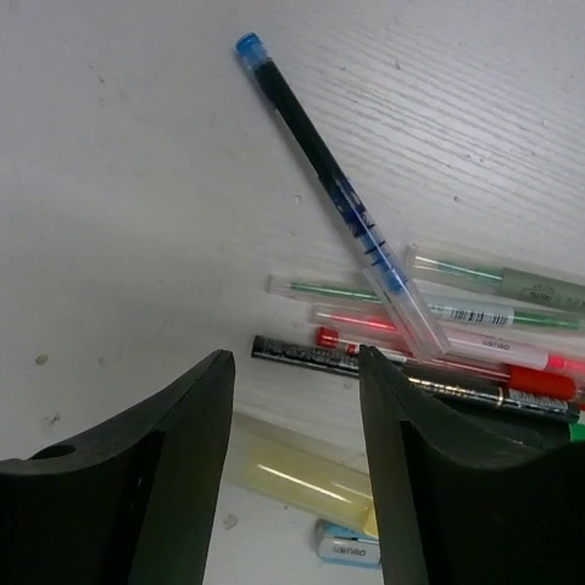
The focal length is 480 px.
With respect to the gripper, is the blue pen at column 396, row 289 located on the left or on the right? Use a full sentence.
The blue pen at column 396, row 289 is positioned to the gripper's right.
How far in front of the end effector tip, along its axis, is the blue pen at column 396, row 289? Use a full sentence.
Along where the gripper points, the separation between its tips and the blue pen at column 396, row 289 is 46 millimetres.
